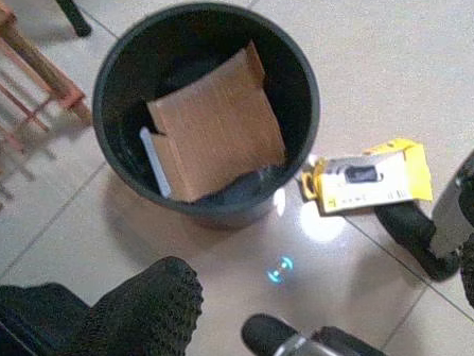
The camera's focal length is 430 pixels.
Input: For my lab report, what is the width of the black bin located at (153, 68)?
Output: 24.9 cm
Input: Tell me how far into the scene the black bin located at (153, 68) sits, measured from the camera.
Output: Its depth is about 55.4 cm.
